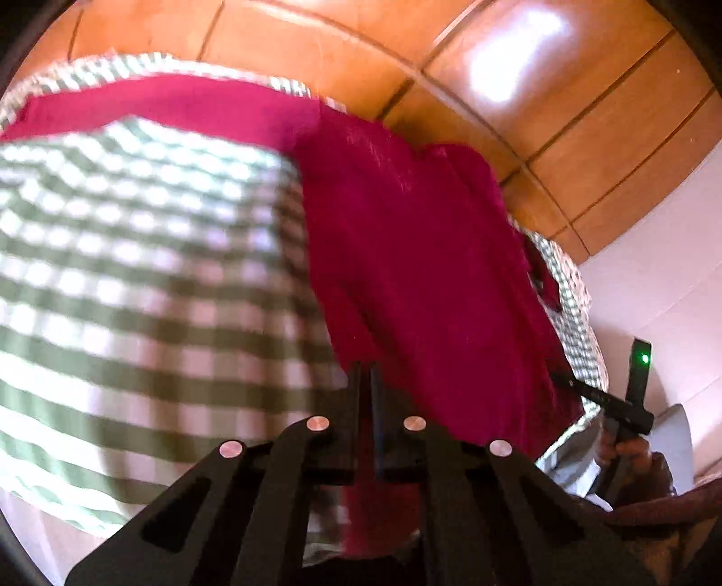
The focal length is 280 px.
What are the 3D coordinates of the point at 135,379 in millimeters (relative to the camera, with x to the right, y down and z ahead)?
(-105, 36, 95)

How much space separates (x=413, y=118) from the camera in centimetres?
48.7

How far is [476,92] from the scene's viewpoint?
0.418 metres

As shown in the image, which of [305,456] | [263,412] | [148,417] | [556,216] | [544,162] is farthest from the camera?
[556,216]

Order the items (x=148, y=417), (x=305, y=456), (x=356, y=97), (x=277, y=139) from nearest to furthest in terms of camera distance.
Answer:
(x=305, y=456), (x=148, y=417), (x=277, y=139), (x=356, y=97)

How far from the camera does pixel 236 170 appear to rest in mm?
206

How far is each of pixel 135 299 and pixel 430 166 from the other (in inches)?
15.49

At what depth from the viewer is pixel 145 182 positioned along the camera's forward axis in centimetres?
14.8

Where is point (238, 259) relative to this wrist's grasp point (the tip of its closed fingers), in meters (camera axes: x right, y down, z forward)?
(-0.077, -0.063, 0.035)

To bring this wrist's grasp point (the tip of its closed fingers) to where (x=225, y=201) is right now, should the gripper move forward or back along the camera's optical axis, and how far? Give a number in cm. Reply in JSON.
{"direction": "forward", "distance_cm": 5.2}

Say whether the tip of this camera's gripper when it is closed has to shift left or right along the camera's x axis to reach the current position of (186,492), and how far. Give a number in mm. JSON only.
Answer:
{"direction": "left", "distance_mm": 41}

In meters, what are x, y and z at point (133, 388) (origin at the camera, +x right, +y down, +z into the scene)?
(-0.104, 0.040, 0.092)

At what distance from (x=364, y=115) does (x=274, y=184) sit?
0.393 metres

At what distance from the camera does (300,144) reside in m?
0.261

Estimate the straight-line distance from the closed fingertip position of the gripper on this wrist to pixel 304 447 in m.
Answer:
0.067

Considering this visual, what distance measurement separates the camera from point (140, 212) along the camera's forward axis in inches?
5.34

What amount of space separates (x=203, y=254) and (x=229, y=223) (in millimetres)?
34

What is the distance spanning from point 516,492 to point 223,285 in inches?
6.54

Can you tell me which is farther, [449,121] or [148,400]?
[449,121]

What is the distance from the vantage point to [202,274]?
0.145 meters

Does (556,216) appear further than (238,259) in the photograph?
Yes

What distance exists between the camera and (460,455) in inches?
2.46

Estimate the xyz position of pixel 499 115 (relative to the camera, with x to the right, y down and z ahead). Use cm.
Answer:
(31.8, -42.5, 45.9)

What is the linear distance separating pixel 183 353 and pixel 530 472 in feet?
0.486

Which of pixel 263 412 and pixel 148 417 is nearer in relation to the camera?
pixel 148 417

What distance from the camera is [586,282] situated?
101.0 cm

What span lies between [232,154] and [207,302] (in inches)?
6.34
